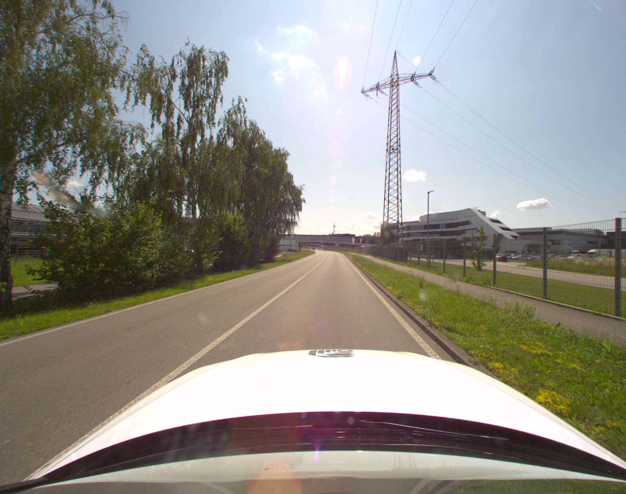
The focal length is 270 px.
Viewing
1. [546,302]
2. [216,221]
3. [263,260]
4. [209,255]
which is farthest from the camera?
[263,260]

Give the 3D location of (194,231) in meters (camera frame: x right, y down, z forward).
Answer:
(-6.54, -0.85, 15.49)

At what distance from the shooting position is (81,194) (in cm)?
896

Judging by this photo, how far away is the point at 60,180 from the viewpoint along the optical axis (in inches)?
341

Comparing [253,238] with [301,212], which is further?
[301,212]

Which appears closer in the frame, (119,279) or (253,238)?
(119,279)

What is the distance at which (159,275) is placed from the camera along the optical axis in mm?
11035

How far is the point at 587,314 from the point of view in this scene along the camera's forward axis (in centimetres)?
556

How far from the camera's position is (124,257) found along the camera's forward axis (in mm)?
9951

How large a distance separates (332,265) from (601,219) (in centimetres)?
1896

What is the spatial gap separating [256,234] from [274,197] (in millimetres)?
7436

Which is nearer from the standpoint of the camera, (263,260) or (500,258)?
(500,258)

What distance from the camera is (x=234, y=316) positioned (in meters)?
6.35

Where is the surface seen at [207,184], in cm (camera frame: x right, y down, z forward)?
(-605, -356, 1610)

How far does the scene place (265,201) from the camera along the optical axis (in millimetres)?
26095

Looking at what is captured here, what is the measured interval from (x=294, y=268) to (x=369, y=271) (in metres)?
7.60

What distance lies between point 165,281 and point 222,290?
153 inches

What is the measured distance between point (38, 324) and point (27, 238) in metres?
3.78

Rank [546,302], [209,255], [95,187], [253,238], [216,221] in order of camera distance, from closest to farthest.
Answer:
[546,302], [95,187], [216,221], [209,255], [253,238]

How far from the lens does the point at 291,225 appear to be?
1571 inches

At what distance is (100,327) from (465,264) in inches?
519

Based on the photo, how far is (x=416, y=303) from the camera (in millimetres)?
6483

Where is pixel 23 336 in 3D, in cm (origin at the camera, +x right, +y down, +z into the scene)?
(-511, 157, 512)
